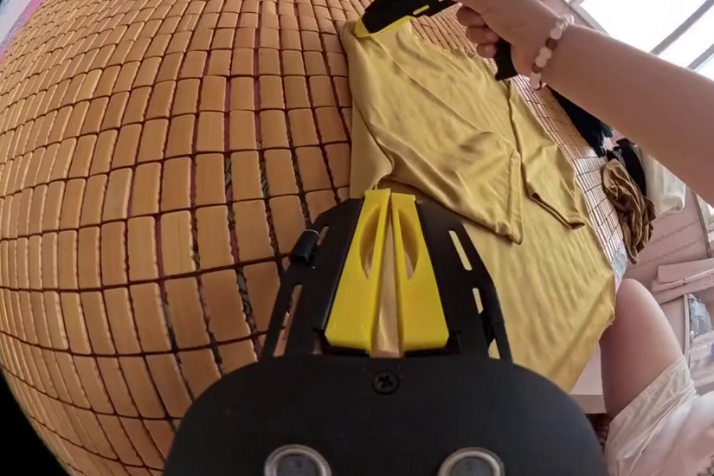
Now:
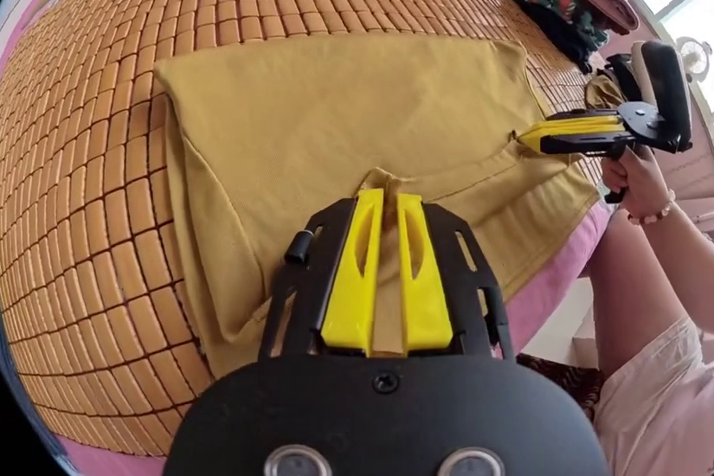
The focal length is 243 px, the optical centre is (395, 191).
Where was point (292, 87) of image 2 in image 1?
[445, 177]
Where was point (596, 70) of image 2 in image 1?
[607, 152]
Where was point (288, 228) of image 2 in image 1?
hidden
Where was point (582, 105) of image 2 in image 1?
[600, 189]
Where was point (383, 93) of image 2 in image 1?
[501, 190]
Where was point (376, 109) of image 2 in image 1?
[500, 205]
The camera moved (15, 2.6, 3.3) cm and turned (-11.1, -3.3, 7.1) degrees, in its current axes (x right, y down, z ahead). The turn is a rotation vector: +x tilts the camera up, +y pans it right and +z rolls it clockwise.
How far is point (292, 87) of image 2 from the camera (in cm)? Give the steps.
Match in image 1: (445, 177)
Lens distortion: too large to triangulate
Depth: about 19.3 cm
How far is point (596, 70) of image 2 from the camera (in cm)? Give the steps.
Match in image 1: (607, 152)
Lens distortion: too large to triangulate
Depth: about 63.6 cm
